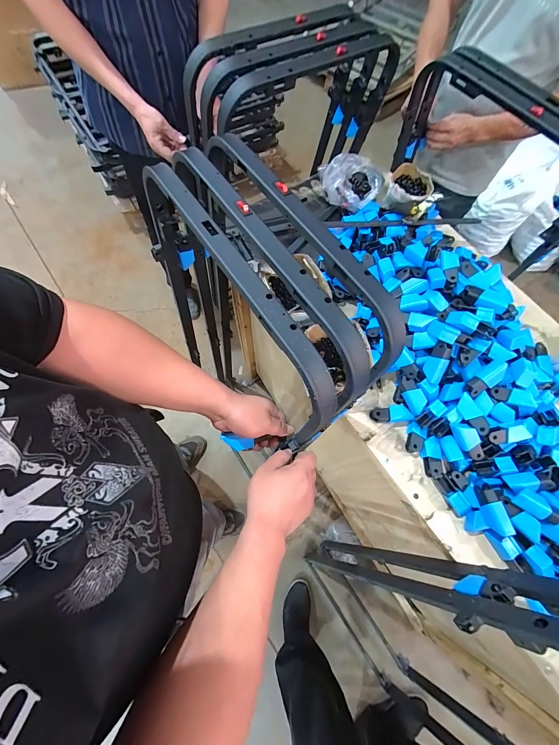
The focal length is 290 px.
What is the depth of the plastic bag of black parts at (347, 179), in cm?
83.1
